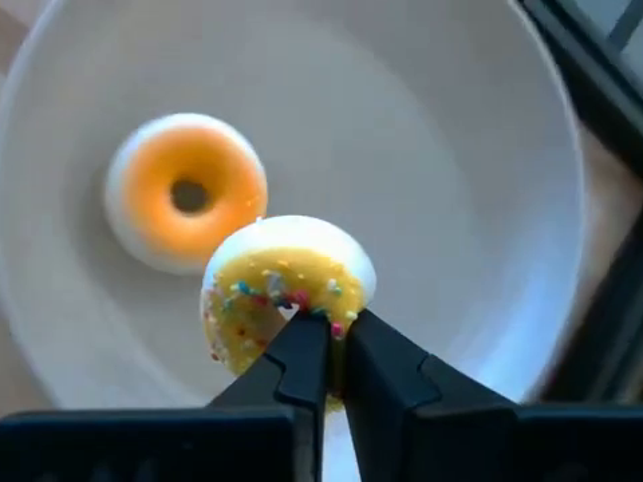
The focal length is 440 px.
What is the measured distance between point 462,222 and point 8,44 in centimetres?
17.6

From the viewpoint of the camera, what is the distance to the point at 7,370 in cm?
13.5

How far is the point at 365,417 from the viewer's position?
0.079 meters

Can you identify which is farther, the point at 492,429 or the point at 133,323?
the point at 133,323

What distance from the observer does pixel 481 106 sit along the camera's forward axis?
0.173 m

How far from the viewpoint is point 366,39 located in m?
0.164

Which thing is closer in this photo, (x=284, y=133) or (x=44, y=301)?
(x=44, y=301)

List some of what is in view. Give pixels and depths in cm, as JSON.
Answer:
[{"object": "beige plate", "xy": [462, 161], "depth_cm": 18.1}, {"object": "yellow sprinkled donut", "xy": [286, 301], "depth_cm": 9.3}]

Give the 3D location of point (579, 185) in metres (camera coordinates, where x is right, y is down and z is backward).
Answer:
(0.100, -0.022, -0.174)

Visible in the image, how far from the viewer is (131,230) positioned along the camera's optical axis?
0.422ft

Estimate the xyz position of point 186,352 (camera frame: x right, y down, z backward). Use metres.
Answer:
(-0.046, 0.038, -0.146)

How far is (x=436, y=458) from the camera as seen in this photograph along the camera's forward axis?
51 millimetres

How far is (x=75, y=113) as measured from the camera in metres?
0.125

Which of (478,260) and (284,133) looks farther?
(478,260)

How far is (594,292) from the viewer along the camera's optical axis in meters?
0.211

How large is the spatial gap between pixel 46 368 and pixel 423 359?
0.335 ft

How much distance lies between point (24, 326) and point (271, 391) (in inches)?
3.53

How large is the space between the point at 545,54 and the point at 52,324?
0.189 meters
